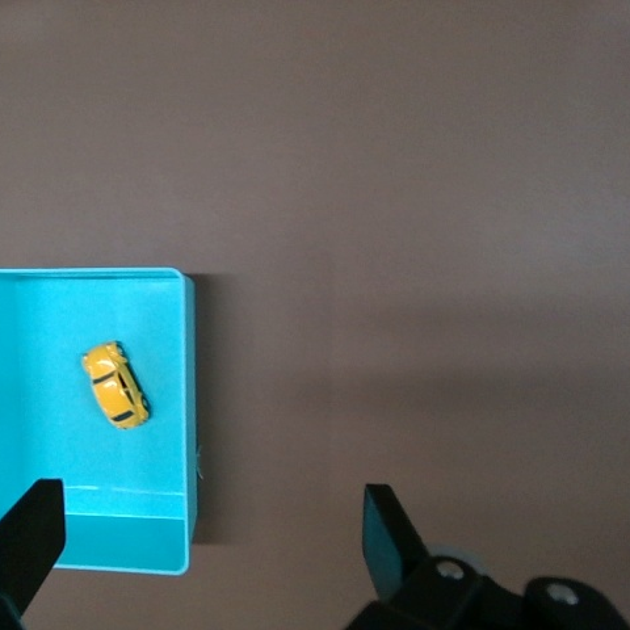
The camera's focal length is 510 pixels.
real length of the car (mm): 103
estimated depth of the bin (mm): 586
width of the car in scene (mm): 49
